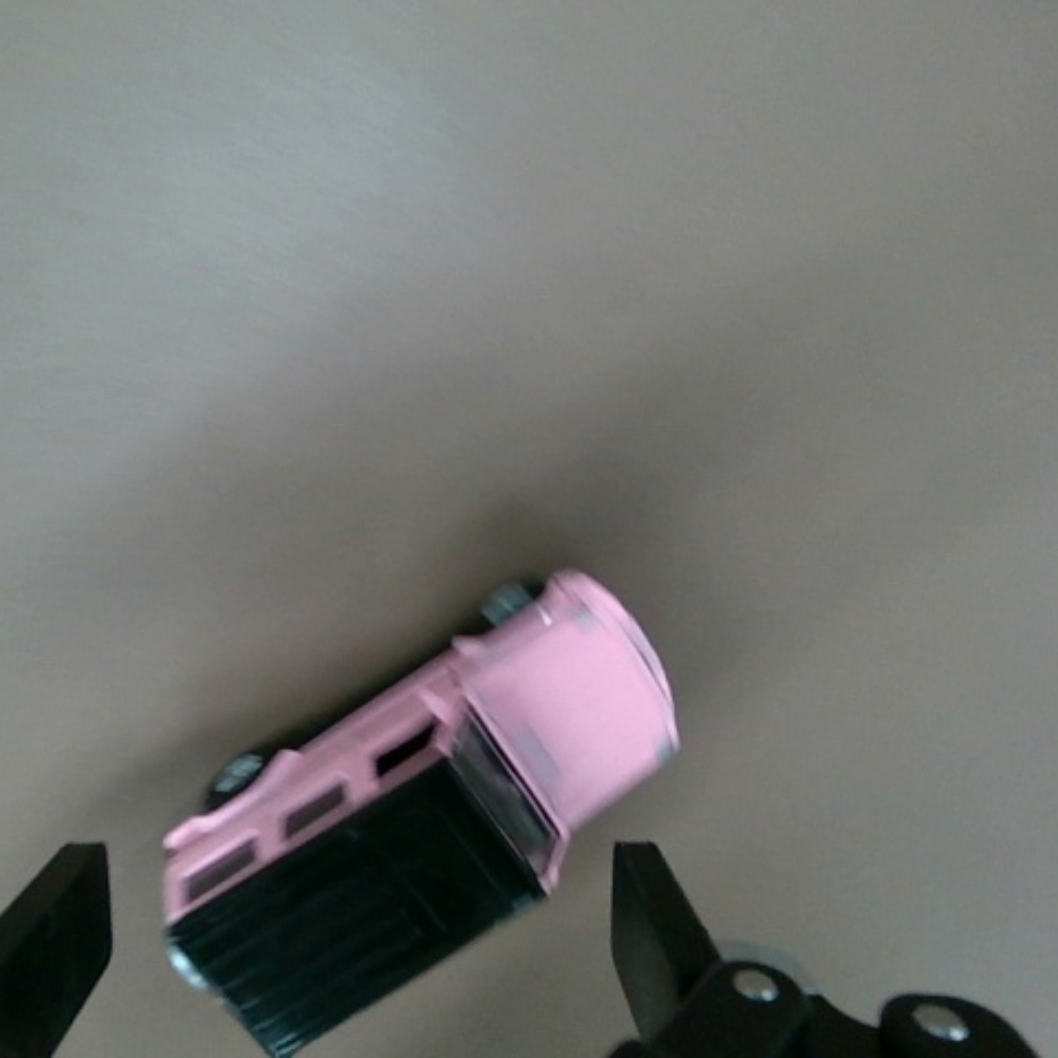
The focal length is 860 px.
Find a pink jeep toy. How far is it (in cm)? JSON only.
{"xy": [358, 849], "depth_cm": 17.7}
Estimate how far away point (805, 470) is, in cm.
22.0
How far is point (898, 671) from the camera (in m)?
0.236
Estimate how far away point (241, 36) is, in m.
0.184
